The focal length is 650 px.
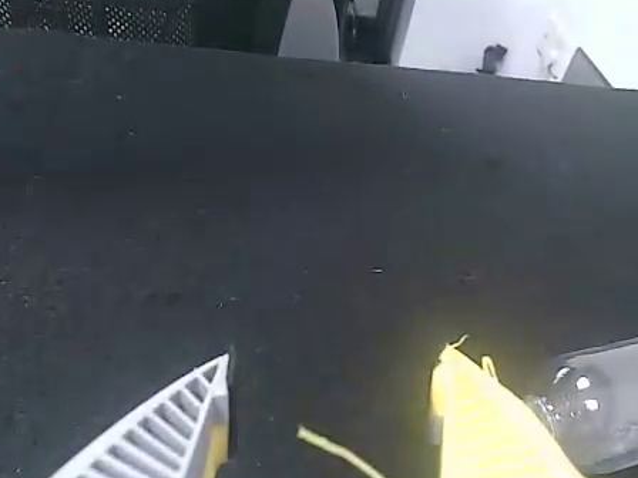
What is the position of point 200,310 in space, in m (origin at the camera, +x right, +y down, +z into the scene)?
(-0.050, 0.030, 0.267)

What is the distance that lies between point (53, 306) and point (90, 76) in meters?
0.19

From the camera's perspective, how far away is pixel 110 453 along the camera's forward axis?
0.307 feet

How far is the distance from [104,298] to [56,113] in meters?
0.14

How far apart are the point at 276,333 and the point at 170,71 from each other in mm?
217

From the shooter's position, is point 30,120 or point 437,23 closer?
point 30,120

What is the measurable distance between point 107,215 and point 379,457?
0.547 ft

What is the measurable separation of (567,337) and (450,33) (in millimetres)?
1605

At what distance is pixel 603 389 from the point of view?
0.23 metres

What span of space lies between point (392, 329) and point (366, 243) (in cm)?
5.3

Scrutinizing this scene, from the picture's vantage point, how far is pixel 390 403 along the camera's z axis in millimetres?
247

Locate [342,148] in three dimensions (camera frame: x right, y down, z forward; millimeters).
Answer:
(13, -52, 371)

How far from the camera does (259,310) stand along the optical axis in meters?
0.27

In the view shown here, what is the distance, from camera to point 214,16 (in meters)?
0.48

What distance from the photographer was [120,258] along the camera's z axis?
28.3 cm

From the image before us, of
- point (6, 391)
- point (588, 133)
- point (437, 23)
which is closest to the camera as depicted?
point (6, 391)

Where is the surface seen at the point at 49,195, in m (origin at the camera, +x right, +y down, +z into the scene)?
(-0.128, -0.021, 0.306)

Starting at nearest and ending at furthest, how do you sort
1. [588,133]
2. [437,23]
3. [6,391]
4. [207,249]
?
[6,391] → [207,249] → [588,133] → [437,23]

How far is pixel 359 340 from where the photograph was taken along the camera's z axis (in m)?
0.27

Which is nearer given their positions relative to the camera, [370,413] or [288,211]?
[370,413]

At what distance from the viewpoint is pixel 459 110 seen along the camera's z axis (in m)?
0.42

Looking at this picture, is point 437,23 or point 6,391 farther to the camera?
point 437,23

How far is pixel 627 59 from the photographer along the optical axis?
49.93 inches
